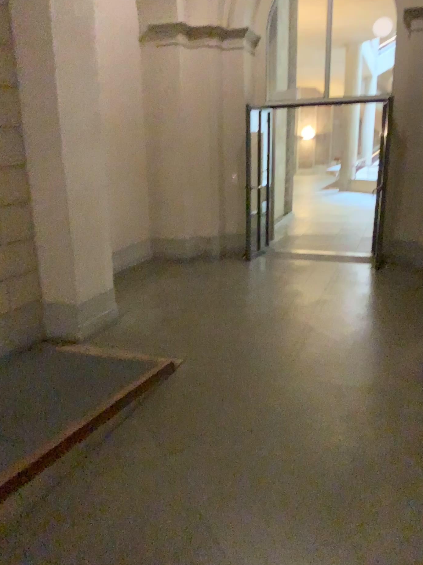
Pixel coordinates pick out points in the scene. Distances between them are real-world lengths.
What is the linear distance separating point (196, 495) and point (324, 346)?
78.7 inches

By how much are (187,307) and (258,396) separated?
192 cm

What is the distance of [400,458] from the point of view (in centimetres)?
253

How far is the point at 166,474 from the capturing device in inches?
95.7

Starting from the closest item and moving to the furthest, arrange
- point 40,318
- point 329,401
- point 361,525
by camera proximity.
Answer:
point 361,525 < point 329,401 < point 40,318

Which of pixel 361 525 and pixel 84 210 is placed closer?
pixel 361 525

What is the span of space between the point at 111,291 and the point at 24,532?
269 centimetres

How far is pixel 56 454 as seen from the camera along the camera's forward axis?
2336 millimetres

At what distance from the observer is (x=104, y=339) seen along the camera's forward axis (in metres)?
4.16

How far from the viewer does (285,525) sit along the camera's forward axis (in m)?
2.09

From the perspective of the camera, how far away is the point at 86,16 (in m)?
3.67

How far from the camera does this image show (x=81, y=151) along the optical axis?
3866 mm

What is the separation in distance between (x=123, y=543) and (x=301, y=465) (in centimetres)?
96

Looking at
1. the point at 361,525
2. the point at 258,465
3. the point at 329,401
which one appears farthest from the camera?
the point at 329,401

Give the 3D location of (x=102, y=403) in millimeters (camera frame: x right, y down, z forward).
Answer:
(-630, 699, 2825)

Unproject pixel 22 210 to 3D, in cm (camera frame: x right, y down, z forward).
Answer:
(-146, -55, 376)

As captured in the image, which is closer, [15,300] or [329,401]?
[329,401]

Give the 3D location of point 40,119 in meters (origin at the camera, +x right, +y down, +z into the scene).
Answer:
(-1.30, -1.24, 3.71)

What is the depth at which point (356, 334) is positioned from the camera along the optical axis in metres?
4.18

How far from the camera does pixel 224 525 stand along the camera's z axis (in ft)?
6.87

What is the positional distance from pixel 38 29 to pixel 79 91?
0.49 m

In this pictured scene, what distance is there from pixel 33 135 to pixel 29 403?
203cm

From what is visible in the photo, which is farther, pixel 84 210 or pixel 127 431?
pixel 84 210
